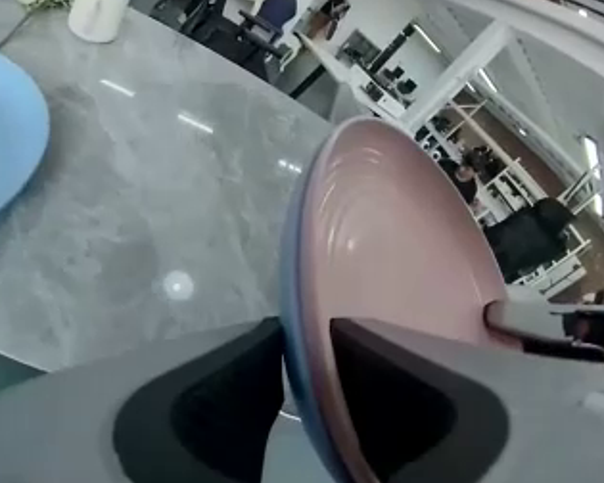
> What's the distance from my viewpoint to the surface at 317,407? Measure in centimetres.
9.5 centimetres or so.
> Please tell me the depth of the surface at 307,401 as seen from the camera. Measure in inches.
Somewhere near 3.6 inches.
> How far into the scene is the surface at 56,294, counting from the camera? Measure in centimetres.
19.0 centimetres or so.
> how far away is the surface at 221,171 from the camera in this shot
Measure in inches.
Estimated at 15.2 inches.
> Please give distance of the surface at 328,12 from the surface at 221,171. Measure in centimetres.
Looks like 581.7 centimetres.
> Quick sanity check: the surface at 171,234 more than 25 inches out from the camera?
No
